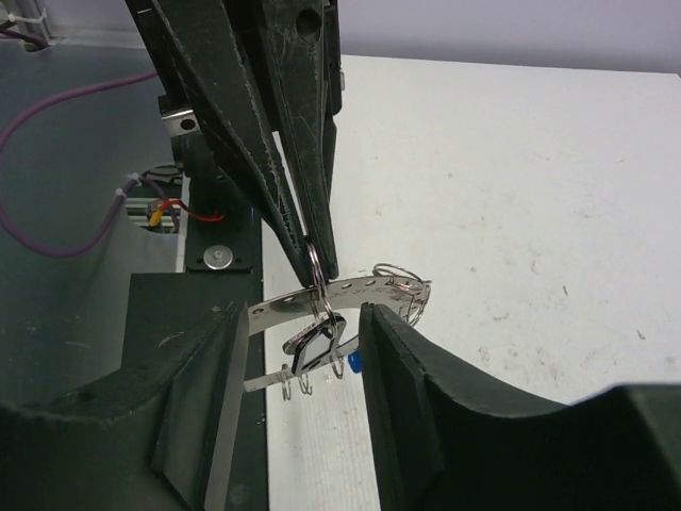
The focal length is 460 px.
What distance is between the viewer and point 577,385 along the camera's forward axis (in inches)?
19.26

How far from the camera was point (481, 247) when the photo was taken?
0.56m

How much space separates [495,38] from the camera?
72.6 cm

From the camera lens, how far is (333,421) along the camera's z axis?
1.398 ft

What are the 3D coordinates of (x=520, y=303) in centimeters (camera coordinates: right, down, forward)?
(20.0, 5.4, 52.6)

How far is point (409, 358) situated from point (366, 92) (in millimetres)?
616

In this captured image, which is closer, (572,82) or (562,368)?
(562,368)

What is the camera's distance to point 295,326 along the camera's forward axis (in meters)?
0.47

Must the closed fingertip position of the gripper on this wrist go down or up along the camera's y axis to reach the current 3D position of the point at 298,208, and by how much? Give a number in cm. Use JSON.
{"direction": "up", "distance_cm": 3.4}

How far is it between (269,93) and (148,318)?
0.35 m

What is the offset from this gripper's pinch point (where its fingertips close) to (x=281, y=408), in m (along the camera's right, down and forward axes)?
(-0.042, 0.123, 0.274)

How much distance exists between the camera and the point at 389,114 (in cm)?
64.2

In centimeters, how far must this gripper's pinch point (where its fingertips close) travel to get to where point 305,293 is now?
1.0

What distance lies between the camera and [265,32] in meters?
0.14

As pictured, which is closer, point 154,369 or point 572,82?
point 154,369

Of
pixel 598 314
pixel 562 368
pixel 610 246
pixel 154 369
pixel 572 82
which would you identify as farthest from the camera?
pixel 572 82

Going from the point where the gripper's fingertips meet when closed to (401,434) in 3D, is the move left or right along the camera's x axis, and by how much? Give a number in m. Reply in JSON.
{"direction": "right", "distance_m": 0.024}

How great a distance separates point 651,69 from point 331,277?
90.6cm

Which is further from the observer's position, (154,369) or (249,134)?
(249,134)

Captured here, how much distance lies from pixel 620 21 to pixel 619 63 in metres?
0.09

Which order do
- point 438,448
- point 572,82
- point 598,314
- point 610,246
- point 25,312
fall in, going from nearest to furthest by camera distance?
point 438,448 → point 25,312 → point 598,314 → point 610,246 → point 572,82

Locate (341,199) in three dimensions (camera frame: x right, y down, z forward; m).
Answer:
(0.000, -0.067, 0.555)

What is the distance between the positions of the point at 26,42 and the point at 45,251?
0.37 metres

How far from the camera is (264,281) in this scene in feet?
1.58

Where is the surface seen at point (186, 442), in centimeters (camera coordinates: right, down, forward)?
(-2.6, 3.1, 7.5)

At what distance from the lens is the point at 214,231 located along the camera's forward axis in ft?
1.62

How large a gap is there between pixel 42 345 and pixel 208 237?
18.7 cm
